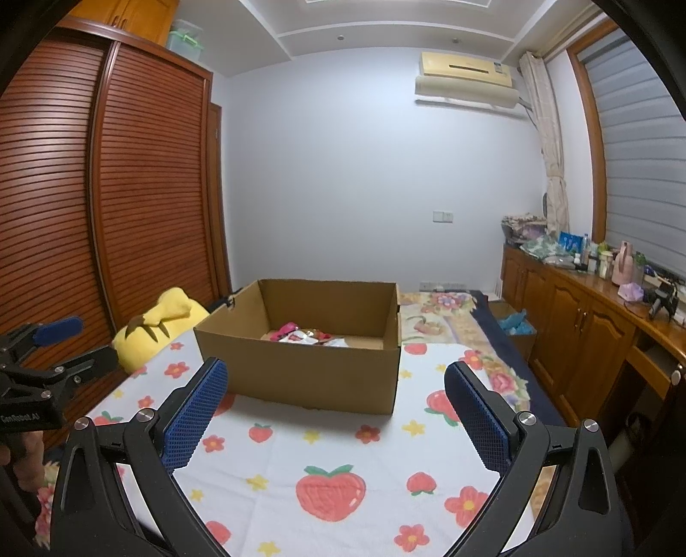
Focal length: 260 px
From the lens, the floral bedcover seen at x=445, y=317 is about 48.7 inches away.
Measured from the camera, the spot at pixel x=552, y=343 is 45.6 inches away.
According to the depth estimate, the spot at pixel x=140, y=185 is 31.3 inches from the camera.
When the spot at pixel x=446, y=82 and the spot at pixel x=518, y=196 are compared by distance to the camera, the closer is the spot at pixel x=446, y=82.
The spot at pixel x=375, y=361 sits 12.1 inches from the camera.
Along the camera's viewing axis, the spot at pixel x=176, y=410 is 2.7 inches out.
